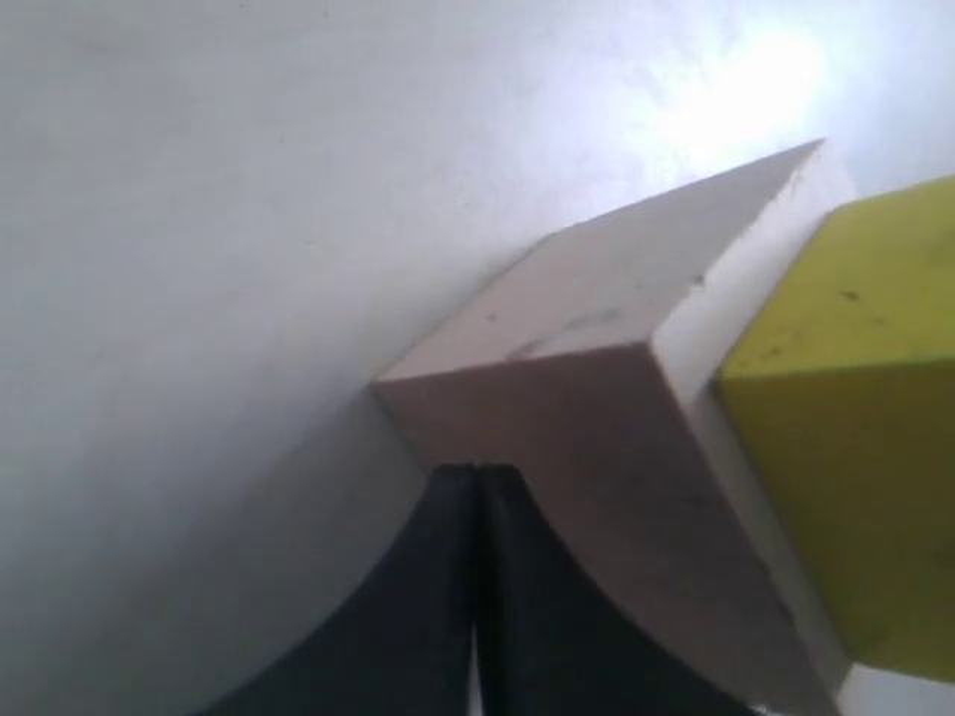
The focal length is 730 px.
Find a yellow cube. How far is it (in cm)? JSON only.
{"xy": [851, 449], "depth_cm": 10.5}
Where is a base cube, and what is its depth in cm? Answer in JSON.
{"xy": [597, 404], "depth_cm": 12.2}
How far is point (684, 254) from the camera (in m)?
0.134
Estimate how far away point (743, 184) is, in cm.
15.7
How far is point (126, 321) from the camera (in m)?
0.141
